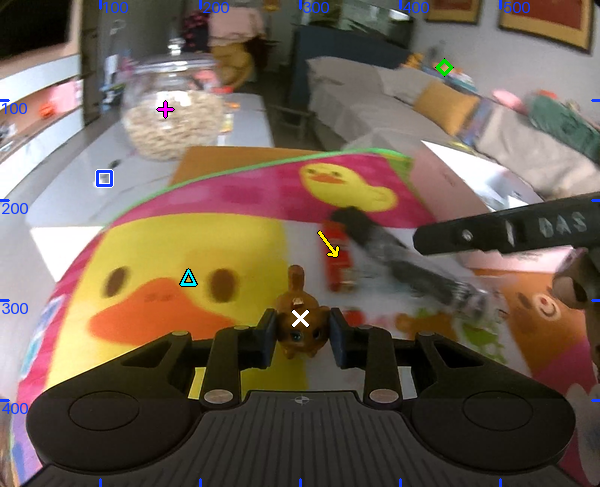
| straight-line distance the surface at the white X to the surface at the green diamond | 202.7 cm |
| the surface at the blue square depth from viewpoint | 51.9 cm |
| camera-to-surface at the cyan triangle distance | 19.4 cm |
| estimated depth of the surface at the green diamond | 141.4 cm |
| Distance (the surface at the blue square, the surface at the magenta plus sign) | 21.3 cm |
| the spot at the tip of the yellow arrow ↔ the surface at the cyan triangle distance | 12.6 cm |
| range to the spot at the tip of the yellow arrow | 24.4 cm |
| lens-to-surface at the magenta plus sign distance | 52.6 cm |
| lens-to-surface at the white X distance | 13.1 cm |
